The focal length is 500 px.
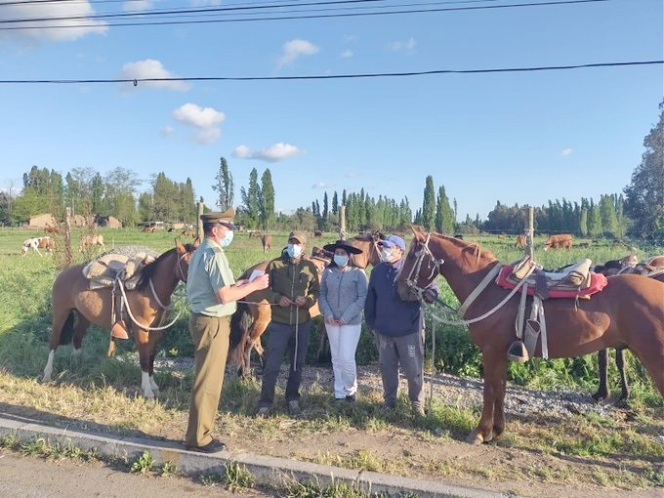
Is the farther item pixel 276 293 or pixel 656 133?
pixel 656 133

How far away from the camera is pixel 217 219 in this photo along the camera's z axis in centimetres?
421

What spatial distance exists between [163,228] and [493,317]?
42.3 metres

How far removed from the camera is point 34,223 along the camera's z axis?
5731 centimetres

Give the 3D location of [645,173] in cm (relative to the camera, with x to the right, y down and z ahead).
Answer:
(2078, -501, 3306)

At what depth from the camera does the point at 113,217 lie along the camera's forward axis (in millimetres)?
56219

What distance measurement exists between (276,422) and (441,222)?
1861 inches

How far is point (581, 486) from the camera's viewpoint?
3.71 meters

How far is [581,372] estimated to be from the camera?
6906 mm

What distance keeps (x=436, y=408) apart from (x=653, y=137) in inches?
1437

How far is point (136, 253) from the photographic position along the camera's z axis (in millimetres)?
7211

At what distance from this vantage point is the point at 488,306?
4.63 meters

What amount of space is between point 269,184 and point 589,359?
57249 mm

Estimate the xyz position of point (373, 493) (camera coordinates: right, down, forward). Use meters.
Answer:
(0.30, 1.76, 3.60)

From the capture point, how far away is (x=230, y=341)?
6488 mm

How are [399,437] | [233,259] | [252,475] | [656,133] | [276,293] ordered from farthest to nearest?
[656,133]
[233,259]
[276,293]
[399,437]
[252,475]

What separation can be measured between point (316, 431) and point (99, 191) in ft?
203

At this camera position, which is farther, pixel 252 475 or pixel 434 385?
pixel 434 385

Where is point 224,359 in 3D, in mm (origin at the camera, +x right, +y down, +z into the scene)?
(-899, 924, 4164)

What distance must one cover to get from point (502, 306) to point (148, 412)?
369 cm

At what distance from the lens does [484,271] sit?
4.81m

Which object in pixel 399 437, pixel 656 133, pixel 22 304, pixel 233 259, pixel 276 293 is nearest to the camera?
pixel 399 437

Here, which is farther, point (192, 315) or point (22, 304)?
point (22, 304)
